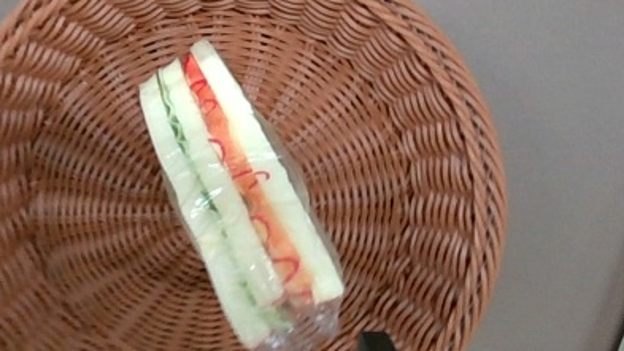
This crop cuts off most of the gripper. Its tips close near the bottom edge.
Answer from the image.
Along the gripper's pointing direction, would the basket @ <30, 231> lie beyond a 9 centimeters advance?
Yes.

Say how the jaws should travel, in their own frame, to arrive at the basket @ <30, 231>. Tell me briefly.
Move 10.0 centimeters left, 3.1 centimeters down and 19.4 centimeters forward.

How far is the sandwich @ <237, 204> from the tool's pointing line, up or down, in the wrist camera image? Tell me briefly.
The sandwich @ <237, 204> is 0.9 centimeters up.

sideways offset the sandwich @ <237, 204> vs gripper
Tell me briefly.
My estimate is 1.8 centimeters right.

